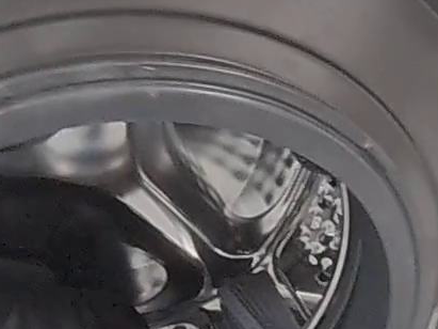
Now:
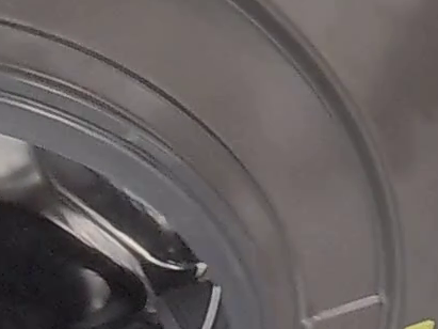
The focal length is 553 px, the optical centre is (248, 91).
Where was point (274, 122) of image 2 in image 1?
out of view
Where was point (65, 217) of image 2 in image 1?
[141, 203]
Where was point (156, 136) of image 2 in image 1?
[372, 144]
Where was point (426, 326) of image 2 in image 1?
out of view
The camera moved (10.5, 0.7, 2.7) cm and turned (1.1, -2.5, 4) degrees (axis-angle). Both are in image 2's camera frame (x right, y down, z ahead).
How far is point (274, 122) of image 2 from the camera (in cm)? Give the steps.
Match in image 1: out of view, so can't triangulate
Estimated depth ≈ 22.7 cm
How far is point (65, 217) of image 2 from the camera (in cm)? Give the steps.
Match in image 1: (141, 203)
Lens distortion: too large to triangulate
Estimated depth ≈ 53.0 cm
